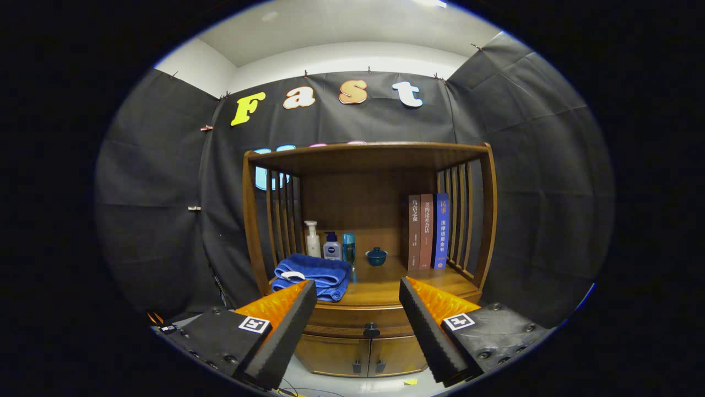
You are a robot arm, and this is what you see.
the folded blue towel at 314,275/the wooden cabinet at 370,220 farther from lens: The wooden cabinet
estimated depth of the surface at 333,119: 107.6 cm
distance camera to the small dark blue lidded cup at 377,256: 55.9 cm
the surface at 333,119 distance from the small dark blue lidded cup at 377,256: 101.8 cm
